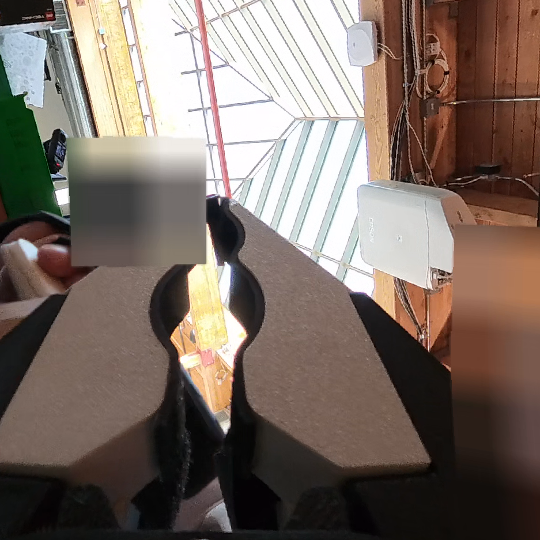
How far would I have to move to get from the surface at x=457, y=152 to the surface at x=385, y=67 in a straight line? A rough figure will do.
A straight line from the surface at x=457, y=152 to the surface at x=385, y=67 would be 87 cm long.
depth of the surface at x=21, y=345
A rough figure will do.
Relative to the camera, the surface at x=21, y=345 sits at a depth of 8 cm.
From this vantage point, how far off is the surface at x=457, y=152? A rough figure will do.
From the viewpoint of this photo, the surface at x=457, y=152 is 334 cm away.
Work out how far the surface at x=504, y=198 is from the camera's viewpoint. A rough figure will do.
The camera sees the surface at x=504, y=198 at a depth of 304 cm.
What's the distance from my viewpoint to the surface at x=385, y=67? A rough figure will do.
The surface at x=385, y=67 sits 283 cm from the camera.
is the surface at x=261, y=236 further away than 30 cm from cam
no
